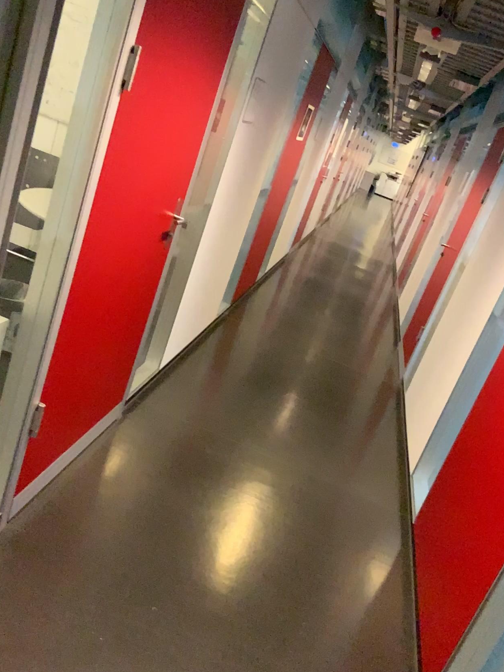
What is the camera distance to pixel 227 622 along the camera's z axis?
2.16m

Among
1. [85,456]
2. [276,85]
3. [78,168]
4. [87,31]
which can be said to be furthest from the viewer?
[276,85]

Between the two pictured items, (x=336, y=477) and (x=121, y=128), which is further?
(x=336, y=477)

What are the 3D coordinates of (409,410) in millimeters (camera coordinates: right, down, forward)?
(999, 473, 4077)

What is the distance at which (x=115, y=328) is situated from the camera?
8.75 feet

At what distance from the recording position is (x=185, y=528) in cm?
255

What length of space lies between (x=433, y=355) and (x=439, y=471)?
1402 millimetres

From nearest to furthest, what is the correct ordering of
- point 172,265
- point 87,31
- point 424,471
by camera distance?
1. point 87,31
2. point 424,471
3. point 172,265

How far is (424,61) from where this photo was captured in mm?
4166

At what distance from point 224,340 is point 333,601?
2.46 meters

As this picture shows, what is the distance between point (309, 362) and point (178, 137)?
2611 mm

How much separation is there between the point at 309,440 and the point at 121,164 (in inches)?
83.0

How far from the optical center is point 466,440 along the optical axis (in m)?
2.59

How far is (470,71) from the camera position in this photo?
4.25 m

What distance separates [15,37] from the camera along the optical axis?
113cm

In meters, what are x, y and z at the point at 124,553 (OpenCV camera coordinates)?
(-0.45, 0.77, 2.30)

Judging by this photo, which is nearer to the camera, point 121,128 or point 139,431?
point 121,128

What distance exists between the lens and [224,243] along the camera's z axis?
4.18m

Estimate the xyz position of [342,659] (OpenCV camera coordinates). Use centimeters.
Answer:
(31, 110, 219)

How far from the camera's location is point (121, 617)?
2033 millimetres

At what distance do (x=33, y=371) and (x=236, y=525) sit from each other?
44.3 inches

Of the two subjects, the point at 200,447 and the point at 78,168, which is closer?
the point at 78,168

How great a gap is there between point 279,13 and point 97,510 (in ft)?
8.07
